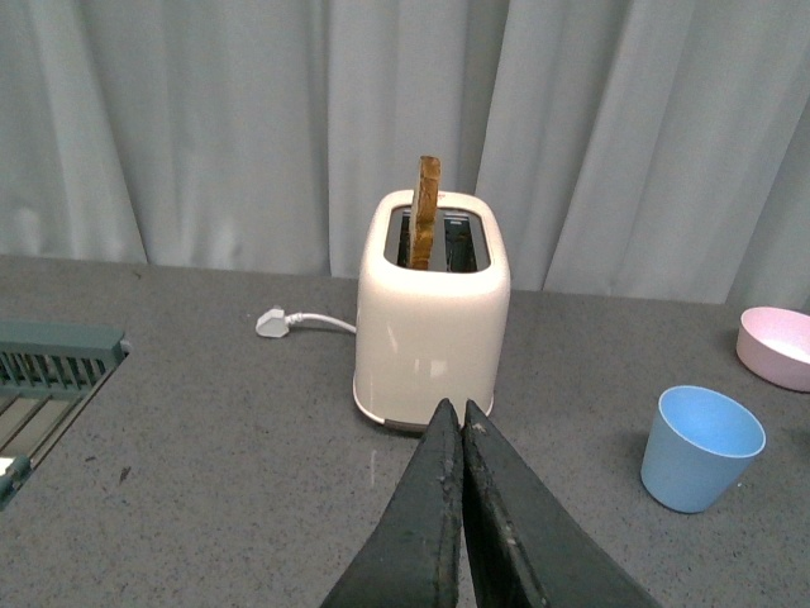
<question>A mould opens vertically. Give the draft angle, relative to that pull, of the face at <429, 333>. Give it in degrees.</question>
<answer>1</answer>
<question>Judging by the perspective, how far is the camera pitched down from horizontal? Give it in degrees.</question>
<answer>31</answer>
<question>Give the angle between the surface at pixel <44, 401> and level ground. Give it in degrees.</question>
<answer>22</answer>
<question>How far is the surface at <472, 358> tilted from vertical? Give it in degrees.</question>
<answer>2</answer>
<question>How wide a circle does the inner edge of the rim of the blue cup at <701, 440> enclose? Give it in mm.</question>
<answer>72</answer>
